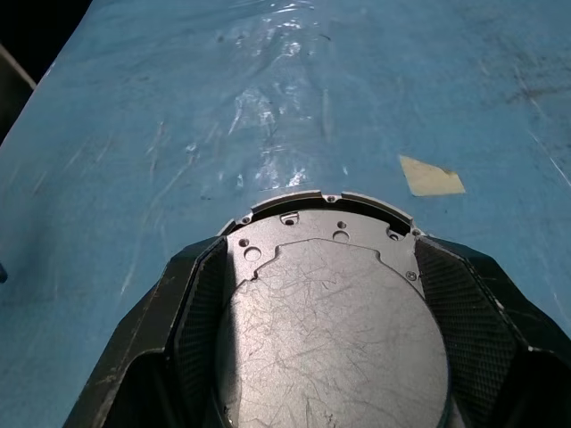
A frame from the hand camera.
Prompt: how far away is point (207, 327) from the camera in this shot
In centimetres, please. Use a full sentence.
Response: The z-distance from the camera to point (207, 327) is 8.0 cm.

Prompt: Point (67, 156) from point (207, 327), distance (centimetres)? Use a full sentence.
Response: The direct distance between point (67, 156) and point (207, 327) works out to 20.3 cm.

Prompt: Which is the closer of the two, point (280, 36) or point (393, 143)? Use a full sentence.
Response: Between point (280, 36) and point (393, 143), the lens is nearest to point (393, 143).

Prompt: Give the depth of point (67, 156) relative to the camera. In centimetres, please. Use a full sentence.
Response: In this image, the depth of point (67, 156) is roughly 22.8 cm.

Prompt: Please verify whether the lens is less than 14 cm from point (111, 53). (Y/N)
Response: N.

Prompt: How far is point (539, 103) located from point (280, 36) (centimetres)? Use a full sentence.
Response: Measured in 3D, the distance from point (539, 103) to point (280, 36) is 17.7 cm.

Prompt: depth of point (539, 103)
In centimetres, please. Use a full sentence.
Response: From the lens, point (539, 103) is about 18.6 cm away.

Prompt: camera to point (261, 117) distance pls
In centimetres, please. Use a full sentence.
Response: Point (261, 117) has a depth from the camera of 21.5 cm.

